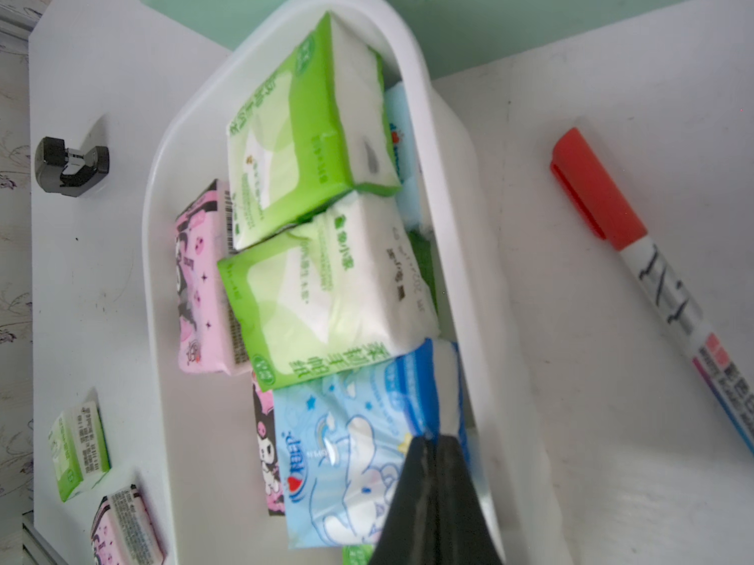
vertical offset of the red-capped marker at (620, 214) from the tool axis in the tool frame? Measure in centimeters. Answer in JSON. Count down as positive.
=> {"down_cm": -5.2}
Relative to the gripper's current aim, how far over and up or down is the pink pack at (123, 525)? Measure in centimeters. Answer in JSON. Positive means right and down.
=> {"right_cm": -25.2, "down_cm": 22.0}
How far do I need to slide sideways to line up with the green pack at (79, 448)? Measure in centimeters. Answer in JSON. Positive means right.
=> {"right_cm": -34.4}
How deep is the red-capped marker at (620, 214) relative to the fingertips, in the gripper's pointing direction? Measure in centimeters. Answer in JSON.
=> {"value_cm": 4.3}
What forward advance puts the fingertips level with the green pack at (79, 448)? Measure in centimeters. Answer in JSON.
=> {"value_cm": 15.7}
